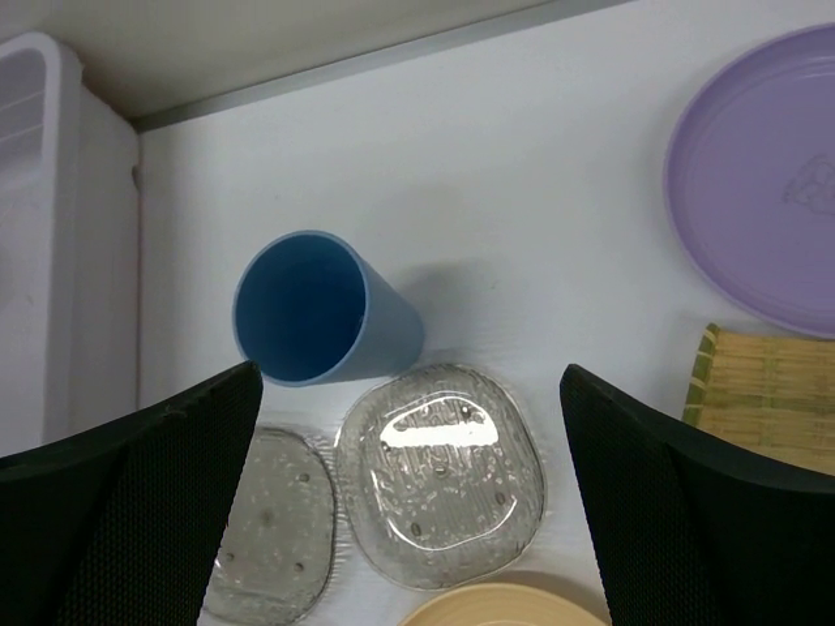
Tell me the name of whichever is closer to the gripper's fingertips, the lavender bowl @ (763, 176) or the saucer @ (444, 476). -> the saucer
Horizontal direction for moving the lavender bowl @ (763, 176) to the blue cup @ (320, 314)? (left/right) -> left
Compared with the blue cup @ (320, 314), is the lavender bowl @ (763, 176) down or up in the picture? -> up
